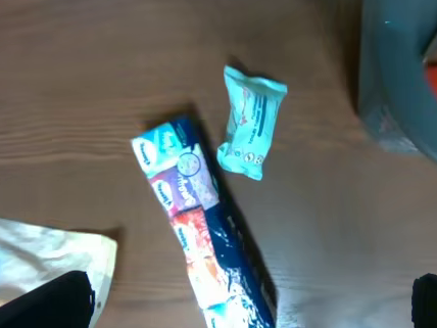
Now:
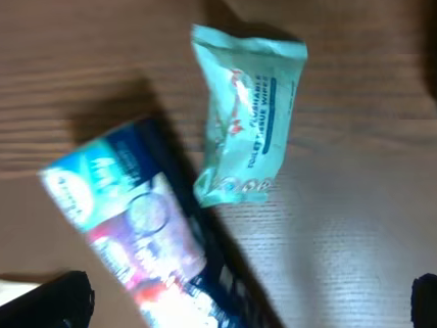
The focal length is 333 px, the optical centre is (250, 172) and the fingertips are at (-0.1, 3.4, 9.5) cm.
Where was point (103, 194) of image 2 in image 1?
[164, 153]
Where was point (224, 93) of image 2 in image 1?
[238, 102]
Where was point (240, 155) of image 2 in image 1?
[245, 135]
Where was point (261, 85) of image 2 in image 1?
[258, 97]
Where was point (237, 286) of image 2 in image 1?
[238, 232]
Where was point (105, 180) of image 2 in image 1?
[167, 144]
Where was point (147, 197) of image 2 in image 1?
[189, 155]
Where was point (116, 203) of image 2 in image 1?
[171, 159]
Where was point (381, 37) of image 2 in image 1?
[326, 81]
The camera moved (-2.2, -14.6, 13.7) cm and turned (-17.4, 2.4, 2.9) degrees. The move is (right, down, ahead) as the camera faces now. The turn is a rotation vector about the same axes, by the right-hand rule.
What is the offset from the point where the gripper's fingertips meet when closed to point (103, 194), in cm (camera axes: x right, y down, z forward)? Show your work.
In image 1: (164, 153)
Lens distortion: small
Corrected for the turn = (164, 153) rotated by (17.4, -2.4, -2.9) degrees = (139, 51)
Parallax in y = 51 − 194 = -143 px
Pixels from centre = 51 − 172 = -121 px
Depth = (focal length × move down − pixels from centre × move ahead) / parallax = (333 × (-14.6) − (-121) × 13.7) / (-143) = (-4861.8 − (-1657.7)) / (-143) = -3204.1 / (-143) = 22.4 cm
Right of the camera = (x − centre x) × depth / focal length = (103 − 250) × 22.4 / 333 = -9.9 cm
Down from the camera = (y − centre y) × depth / focal length = (194 − 172) × 22.4 / 333 = 1.5 cm
Offset = (right, down, depth) − fingertips = (-9.9, 1.5, 22.4) − (-0.1, 3.4, 9.5) = (-9.8, -1.9, 12.9) cm
Between the fingers? no
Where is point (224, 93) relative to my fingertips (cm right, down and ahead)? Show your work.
In image 1: (238, 102)
Lens distortion: small
Corrected for the turn = (238, 102) rotated by (17.4, -2.4, -2.9) degrees = (215, -14)
Parallax in y = -14 − 93 = -107 px
Pixels from centre = -14 − 172 = -186 px
Depth = (focal length × move down − pixels from centre × move ahead) / parallax = (333 × (-14.6) − (-186) × 13.7) / (-107) = (-4861.8 − (-2548.2)) / (-107) = -2313.6 / (-107) = 21.6 cm
Right of the camera = (x − centre x) × depth / focal length = (224 − 250) × 21.6 / 333 = -1.7 cm
Down from the camera = (y − centre y) × depth / focal length = (93 − 172) × 21.6 / 333 = -5.1 cm
Offset = (right, down, depth) − fingertips = (-1.7, -5.1, 21.6) − (-0.1, 3.4, 9.5) = (-1.6, -8.5, 12.1) cm
Between the fingers? no
